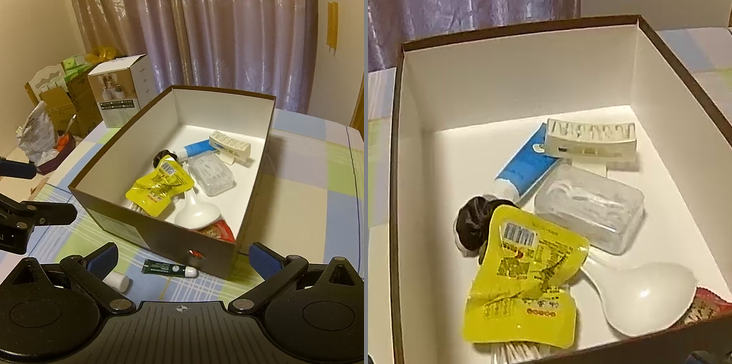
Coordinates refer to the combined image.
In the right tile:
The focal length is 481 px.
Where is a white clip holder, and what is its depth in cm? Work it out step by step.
Pixel: (591, 139)
Edge pixels: (545, 139), (636, 144)
Size in pixels = √((636 - 545)² + (144 - 139)²) = 91 px
Physical size ≈ 8.2 cm
Depth = focal length · physical size / size in pixels = 481 · 8.2 / 91 = 43.3 cm
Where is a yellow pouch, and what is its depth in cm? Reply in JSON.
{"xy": [523, 290], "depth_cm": 33.2}
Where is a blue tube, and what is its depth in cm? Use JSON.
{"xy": [523, 168], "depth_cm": 42.6}
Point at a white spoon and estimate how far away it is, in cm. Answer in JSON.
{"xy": [642, 294], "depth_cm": 34.4}
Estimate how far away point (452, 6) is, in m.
1.351
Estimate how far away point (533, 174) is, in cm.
42.6
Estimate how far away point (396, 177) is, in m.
0.309
